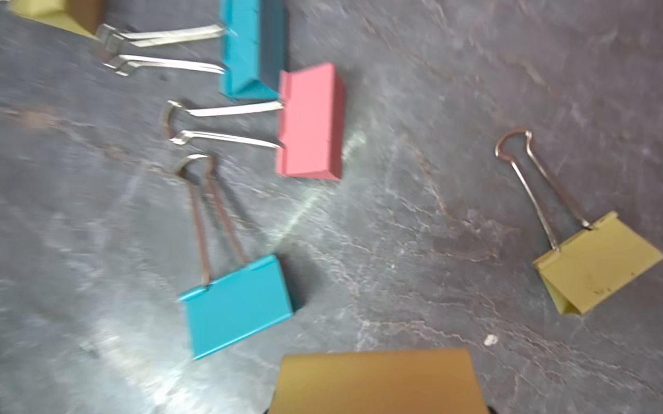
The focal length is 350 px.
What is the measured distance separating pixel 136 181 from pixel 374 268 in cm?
14.0

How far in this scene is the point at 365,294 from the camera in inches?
7.43

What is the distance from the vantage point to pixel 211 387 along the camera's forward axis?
7.63 inches

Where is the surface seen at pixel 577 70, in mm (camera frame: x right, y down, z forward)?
(142, -73, 188)

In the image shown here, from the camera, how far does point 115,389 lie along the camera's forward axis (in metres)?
0.20

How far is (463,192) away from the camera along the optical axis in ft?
0.62

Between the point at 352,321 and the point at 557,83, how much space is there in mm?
172

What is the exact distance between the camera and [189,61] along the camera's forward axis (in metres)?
0.21

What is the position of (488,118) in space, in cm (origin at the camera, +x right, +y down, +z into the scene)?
(9.0, -4.7, 19.1)

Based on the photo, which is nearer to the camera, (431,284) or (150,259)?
(431,284)

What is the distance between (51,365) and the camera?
0.686 feet

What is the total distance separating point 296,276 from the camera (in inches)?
7.66

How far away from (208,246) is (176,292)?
3.0 centimetres

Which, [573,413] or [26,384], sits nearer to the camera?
[573,413]

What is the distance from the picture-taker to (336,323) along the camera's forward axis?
0.621 feet

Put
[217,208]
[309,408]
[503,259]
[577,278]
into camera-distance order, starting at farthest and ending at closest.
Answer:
[217,208] → [503,259] → [577,278] → [309,408]

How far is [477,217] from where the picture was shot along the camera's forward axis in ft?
0.61

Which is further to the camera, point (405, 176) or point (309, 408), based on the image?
point (405, 176)

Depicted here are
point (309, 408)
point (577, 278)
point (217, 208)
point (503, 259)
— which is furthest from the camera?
point (217, 208)

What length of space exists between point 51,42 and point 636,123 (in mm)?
339

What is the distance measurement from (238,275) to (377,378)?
0.11m

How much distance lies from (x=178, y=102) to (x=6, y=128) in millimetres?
100

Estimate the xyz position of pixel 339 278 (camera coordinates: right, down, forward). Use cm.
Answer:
(0.6, 3.8, 19.2)
